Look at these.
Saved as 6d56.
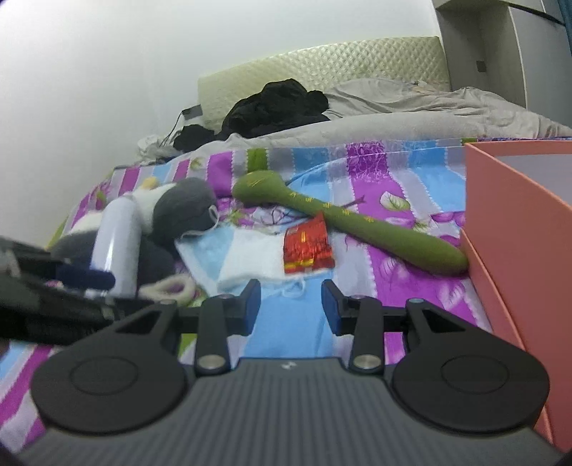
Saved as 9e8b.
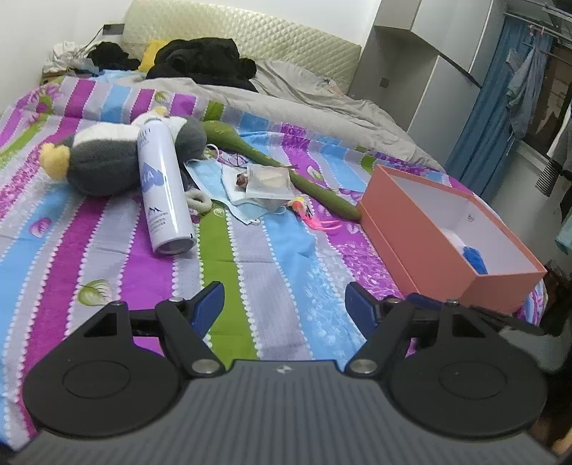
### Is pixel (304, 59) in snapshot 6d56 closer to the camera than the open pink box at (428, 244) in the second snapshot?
no

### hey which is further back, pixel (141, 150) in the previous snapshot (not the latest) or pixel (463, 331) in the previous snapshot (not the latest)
pixel (141, 150) in the previous snapshot (not the latest)

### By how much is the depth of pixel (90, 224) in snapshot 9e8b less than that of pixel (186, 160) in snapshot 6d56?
0.34m

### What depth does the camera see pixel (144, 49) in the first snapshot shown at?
1.68m

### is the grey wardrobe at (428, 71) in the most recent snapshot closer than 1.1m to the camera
no

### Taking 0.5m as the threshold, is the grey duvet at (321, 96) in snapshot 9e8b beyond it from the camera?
yes

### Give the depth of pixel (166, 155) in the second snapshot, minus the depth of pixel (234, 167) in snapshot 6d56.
-0.25m

